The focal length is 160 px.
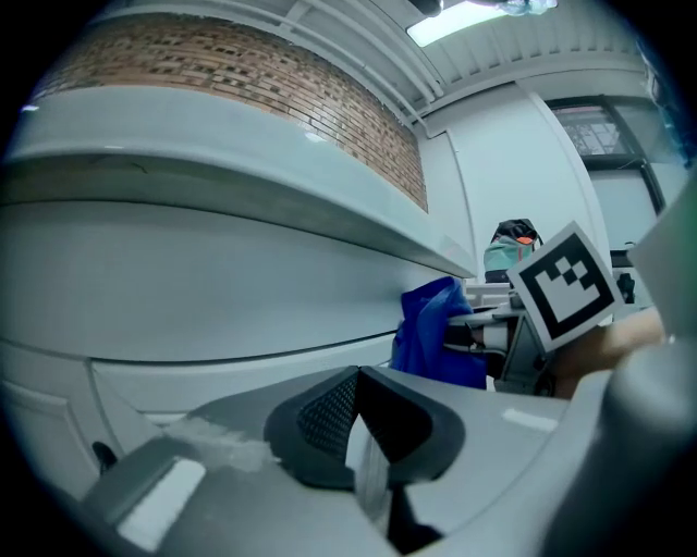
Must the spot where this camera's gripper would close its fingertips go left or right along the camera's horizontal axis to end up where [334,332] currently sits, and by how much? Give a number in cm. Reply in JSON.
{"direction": "left", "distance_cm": 2.4}

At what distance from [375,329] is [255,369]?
11.4cm

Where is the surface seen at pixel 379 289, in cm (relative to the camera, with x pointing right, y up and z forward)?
(2.7, -0.7, 17.2)

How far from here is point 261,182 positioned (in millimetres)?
60

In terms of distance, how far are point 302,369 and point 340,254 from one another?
0.320ft

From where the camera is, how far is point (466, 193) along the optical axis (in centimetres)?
113.4

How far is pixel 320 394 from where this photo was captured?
0.07m

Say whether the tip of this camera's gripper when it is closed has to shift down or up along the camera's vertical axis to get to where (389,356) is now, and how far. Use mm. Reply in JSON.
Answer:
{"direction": "down", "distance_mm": 31}

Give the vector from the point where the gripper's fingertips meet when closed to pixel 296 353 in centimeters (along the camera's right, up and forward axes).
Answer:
(-5.0, 0.2, 0.2)

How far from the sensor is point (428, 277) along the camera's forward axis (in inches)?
9.97

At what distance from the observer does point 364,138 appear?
2.757 ft

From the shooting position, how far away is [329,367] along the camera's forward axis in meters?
0.13

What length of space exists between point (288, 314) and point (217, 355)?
2.04 inches

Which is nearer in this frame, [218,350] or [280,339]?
[218,350]

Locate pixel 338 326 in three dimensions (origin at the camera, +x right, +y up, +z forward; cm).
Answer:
(-1.3, -3.7, 13.6)

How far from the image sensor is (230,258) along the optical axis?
0.09m

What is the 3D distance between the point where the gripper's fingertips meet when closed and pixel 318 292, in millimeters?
60

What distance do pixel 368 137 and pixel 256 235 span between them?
1.22 meters

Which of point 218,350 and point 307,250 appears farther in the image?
point 307,250

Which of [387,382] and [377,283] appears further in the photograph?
[377,283]

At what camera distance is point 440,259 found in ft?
0.69

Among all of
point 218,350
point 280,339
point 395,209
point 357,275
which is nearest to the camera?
point 218,350

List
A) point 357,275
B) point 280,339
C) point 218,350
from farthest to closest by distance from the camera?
point 357,275
point 280,339
point 218,350

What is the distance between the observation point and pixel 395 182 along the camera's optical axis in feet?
3.44

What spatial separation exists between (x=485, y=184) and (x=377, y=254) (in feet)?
5.16

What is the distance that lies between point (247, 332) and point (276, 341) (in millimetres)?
20

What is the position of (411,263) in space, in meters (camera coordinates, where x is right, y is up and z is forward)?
(0.079, 0.027, 0.219)
